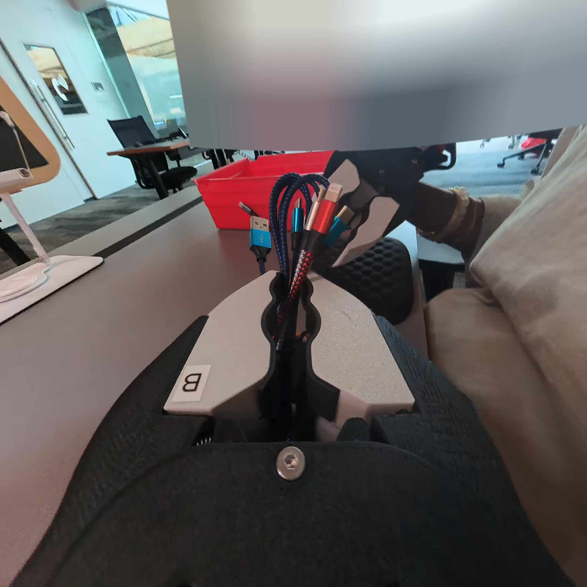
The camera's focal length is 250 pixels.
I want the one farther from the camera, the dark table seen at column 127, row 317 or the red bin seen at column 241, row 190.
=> That's the red bin.
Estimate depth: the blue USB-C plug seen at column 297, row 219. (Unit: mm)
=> 130 millimeters.
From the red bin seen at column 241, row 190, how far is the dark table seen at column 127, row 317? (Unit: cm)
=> Roughly 27.5 centimeters.
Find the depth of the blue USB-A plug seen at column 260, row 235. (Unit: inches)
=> Roughly 6.3 inches.
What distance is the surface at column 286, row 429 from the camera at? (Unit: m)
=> About 0.163 meters.
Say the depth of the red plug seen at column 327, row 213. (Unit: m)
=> 0.117 meters from the camera.
